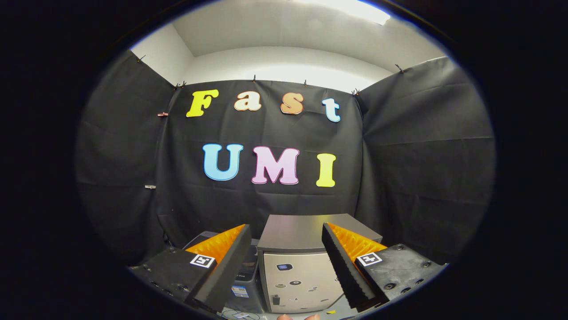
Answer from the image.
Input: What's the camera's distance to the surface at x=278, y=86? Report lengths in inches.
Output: 48.2
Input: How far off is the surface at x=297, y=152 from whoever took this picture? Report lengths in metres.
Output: 1.157
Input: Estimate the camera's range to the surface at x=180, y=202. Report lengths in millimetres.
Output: 935
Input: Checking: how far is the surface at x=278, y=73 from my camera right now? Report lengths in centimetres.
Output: 126.1
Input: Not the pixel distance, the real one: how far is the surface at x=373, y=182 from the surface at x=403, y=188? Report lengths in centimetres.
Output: 30.2
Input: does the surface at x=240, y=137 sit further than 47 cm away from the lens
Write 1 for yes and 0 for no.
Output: 1
